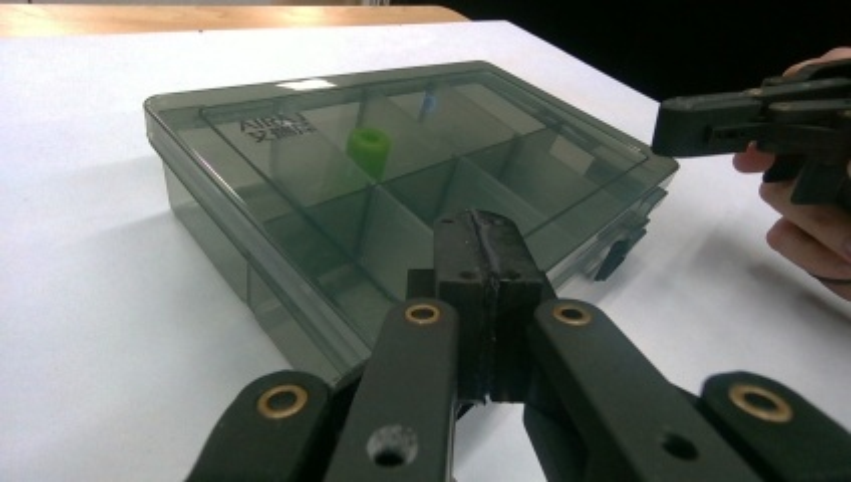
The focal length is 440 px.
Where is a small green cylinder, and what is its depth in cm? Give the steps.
Position in the image: (366, 151)
Opposite edges: (346, 147), (386, 158)
Apparent size = √((386 - 346)² + (158 - 147)²) = 41 px
Actual size ≈ 1.7 cm
Depth = focal length × actual size / apparent size = 440 × 1.7 / 41 = 18.2 cm
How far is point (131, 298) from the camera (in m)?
0.144
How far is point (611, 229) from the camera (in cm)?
18.2
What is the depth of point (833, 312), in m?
0.260
